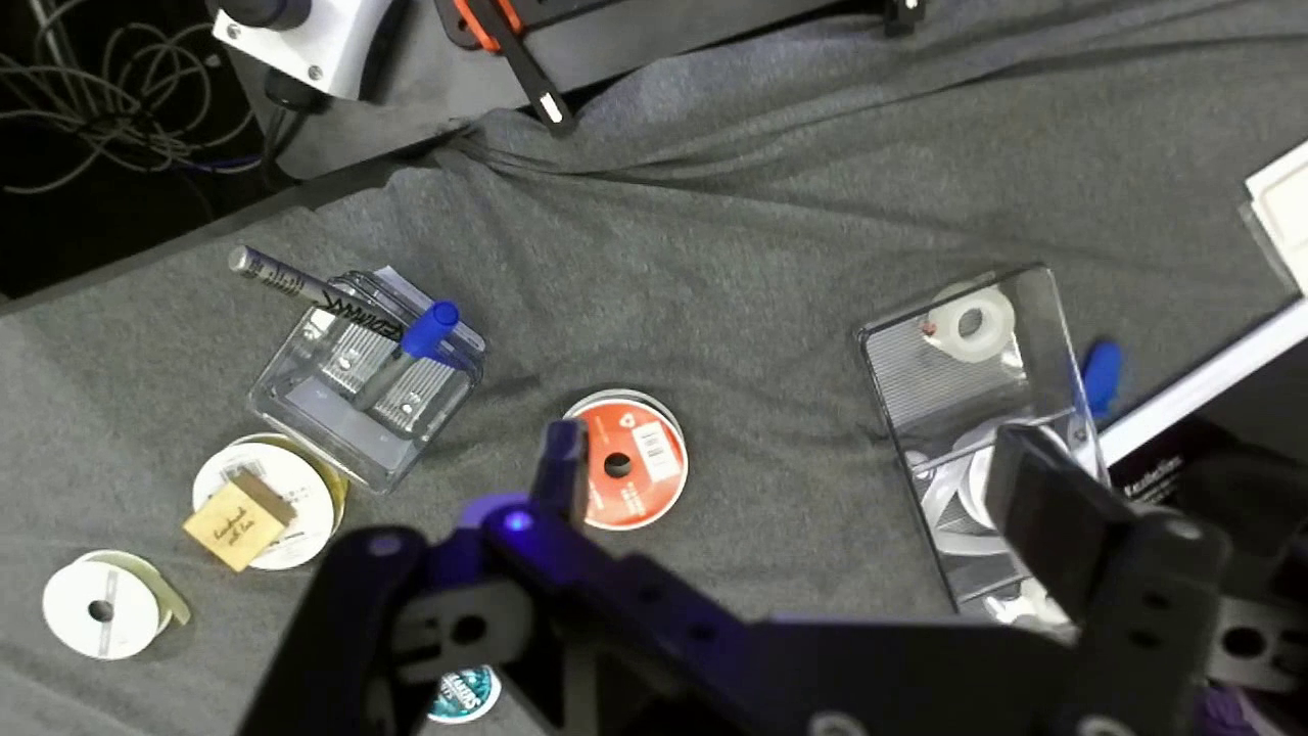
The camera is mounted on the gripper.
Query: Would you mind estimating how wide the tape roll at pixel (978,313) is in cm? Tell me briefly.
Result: Something like 6.0 centimetres.
